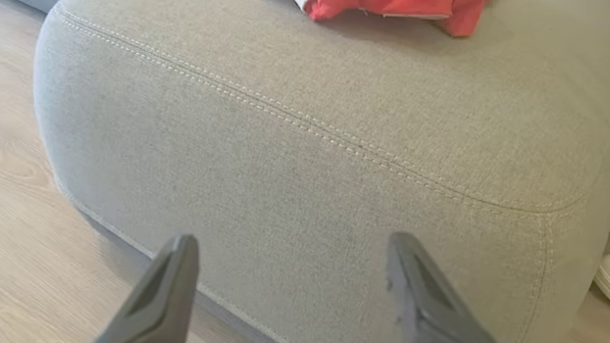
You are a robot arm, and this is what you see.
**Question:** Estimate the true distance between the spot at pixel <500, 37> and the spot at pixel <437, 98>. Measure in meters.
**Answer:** 0.138 m

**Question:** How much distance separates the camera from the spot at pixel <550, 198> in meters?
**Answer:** 0.326 m

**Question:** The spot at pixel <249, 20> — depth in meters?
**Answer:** 0.430 m

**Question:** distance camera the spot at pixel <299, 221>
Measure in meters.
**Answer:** 0.374 m

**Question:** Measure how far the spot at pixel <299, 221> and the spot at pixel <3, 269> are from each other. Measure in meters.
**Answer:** 0.468 m

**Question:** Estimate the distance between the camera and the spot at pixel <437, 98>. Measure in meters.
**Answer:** 0.366 m

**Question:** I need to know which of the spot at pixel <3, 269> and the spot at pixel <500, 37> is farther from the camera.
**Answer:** the spot at pixel <3, 269>

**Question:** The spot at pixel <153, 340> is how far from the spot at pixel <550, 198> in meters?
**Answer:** 0.313 m

